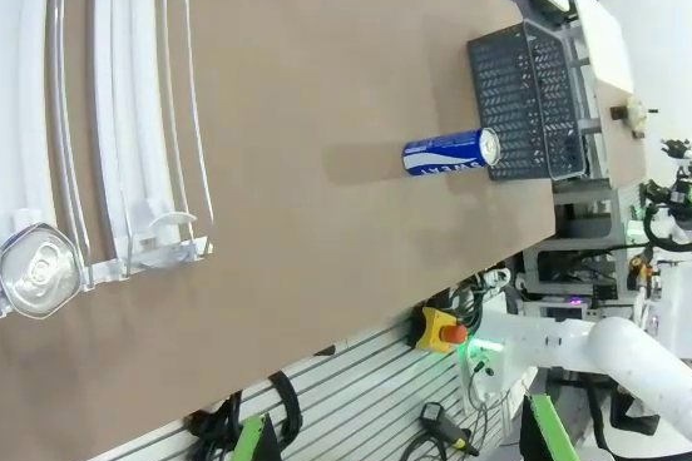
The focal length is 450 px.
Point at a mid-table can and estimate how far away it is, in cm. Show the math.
Pixel: (450, 154)
Endpoints: (448, 135), (454, 171)
Apparent size = √((454 - 448)² + (171 - 135)²) = 36 px
Real size ≈ 5.0 cm
Distance from the camera = focal length × real size / apparent size = 450 × 5.0 / 36 = 62.5 cm
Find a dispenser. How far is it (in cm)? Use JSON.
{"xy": [129, 118], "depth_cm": 34.7}
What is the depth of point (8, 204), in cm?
26.9
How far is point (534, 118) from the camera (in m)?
0.731
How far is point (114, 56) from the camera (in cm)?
32.6
